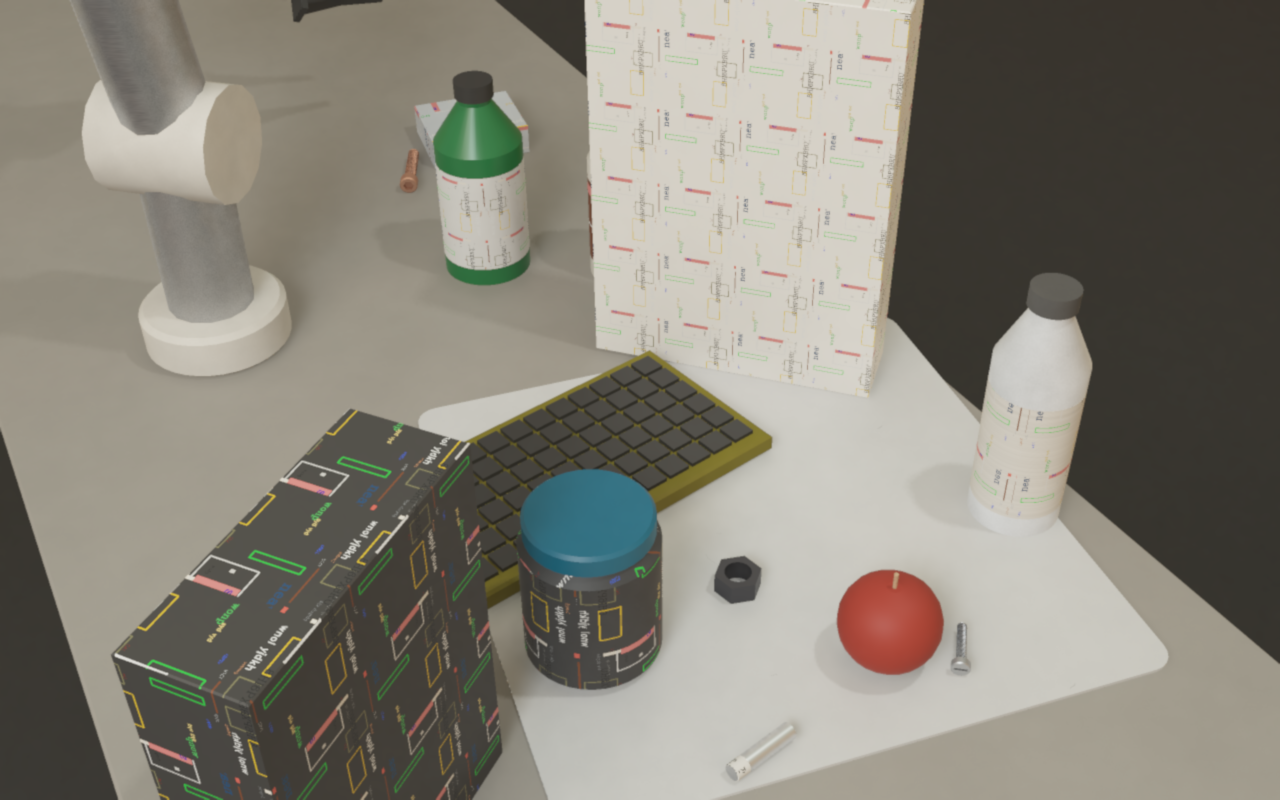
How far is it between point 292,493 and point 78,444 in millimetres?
443

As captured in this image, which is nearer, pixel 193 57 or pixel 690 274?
pixel 193 57

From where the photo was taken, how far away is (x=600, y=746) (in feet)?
2.606

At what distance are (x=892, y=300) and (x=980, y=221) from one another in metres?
0.347

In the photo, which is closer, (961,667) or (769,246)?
(961,667)

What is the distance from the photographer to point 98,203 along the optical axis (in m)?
1.263

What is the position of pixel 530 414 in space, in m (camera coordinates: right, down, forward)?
(-0.075, 0.010, 0.996)

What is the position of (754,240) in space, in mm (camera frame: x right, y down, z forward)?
(78, -108, 984)

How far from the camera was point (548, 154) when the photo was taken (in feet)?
4.348

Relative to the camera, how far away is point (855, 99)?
2.952 feet

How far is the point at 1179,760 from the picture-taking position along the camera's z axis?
0.786 metres

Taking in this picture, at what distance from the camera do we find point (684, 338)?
1053 millimetres

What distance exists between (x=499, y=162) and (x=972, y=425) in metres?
0.399

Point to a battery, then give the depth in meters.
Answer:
[760, 751], 0.778 meters

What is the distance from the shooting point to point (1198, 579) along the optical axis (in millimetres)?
2098

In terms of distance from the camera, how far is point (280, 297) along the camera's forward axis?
3.559ft

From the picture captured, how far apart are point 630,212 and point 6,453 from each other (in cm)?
169.7

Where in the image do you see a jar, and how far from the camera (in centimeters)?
(591,579), 77.0 centimeters

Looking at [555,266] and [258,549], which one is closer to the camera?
[258,549]
